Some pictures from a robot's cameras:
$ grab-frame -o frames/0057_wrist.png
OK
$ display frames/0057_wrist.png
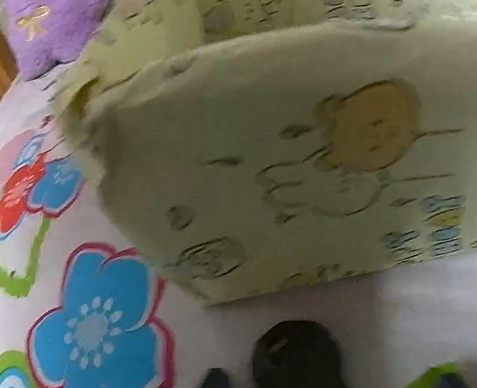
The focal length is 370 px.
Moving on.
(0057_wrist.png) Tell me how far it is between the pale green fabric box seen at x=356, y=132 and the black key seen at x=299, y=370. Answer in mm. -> roughly 84mm
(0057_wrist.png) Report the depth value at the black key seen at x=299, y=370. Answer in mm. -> roughly 112mm
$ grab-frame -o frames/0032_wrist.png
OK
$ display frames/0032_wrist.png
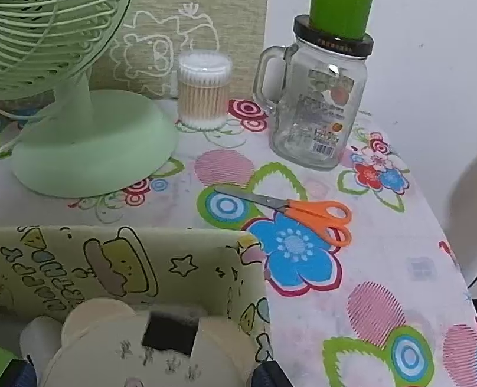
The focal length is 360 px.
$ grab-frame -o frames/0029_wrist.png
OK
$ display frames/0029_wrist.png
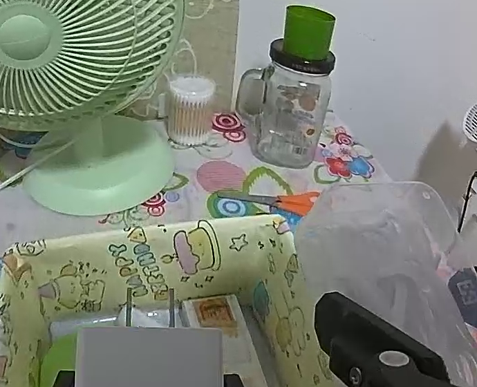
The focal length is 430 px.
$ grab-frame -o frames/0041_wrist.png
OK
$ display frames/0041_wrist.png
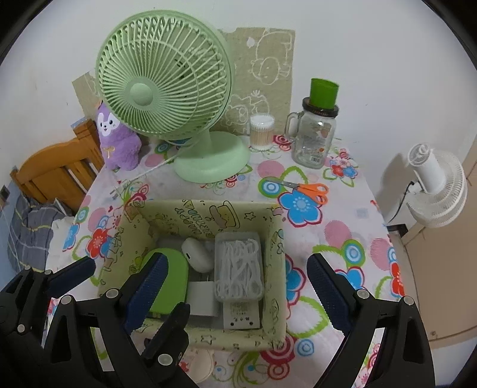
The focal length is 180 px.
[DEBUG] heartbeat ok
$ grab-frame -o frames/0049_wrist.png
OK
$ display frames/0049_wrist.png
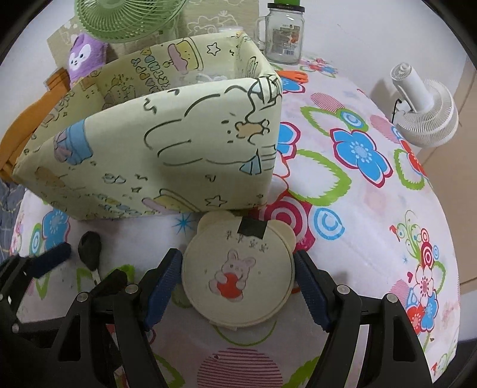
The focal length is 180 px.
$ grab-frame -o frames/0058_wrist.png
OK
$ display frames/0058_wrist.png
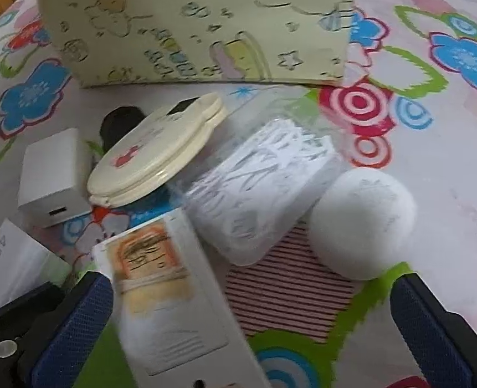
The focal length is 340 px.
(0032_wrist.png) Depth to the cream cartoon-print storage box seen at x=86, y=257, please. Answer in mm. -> roughly 160mm
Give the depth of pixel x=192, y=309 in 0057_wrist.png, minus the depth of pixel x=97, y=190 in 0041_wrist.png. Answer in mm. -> -246mm
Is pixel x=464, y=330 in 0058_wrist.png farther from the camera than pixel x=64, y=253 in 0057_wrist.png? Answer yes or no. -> no
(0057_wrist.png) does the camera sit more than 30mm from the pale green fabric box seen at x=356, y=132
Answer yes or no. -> yes
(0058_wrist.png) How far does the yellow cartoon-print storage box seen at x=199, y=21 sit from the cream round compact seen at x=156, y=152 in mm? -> roughly 85mm
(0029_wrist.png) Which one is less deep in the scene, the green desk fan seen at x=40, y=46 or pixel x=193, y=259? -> the green desk fan seen at x=40, y=46
